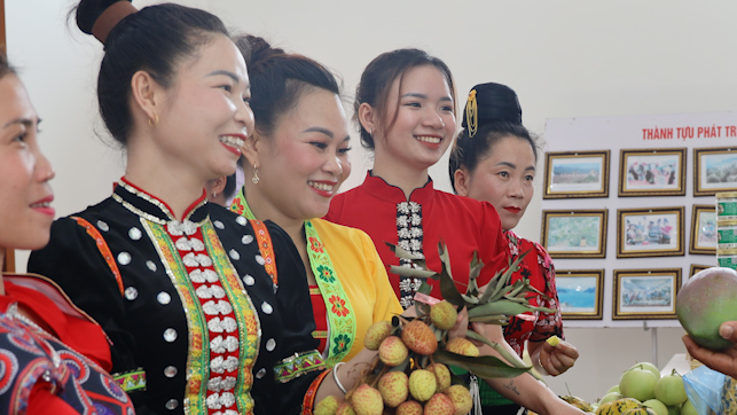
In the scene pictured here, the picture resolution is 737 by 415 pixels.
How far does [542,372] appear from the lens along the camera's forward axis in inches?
119

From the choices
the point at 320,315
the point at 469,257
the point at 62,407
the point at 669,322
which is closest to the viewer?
the point at 62,407

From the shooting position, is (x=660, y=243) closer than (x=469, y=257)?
No

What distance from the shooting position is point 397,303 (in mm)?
1998

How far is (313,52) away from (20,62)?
1.92 meters

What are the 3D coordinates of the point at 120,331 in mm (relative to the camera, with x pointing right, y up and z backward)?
(-356, -182, -1395)

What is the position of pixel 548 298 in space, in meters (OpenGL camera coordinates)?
(0.59, -0.30, -3.04)

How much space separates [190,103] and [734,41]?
506 centimetres

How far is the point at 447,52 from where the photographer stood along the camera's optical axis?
6369 millimetres

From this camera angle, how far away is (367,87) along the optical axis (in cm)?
262

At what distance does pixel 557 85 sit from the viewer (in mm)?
6130

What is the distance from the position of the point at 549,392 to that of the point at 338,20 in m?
4.75

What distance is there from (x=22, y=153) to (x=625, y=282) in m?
4.92

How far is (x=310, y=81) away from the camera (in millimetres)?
1985

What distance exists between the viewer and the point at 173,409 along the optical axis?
1.42m

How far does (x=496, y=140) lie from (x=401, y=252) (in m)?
1.72

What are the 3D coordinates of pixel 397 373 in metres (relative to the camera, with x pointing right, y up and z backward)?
(0.04, -0.23, -1.30)

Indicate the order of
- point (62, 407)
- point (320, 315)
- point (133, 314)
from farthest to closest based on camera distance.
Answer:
point (320, 315), point (133, 314), point (62, 407)

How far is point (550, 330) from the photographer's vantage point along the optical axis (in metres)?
2.80

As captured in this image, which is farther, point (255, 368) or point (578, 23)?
point (578, 23)

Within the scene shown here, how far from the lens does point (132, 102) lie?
155cm

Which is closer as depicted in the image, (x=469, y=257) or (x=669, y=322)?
(x=469, y=257)

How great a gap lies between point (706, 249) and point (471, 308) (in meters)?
4.53
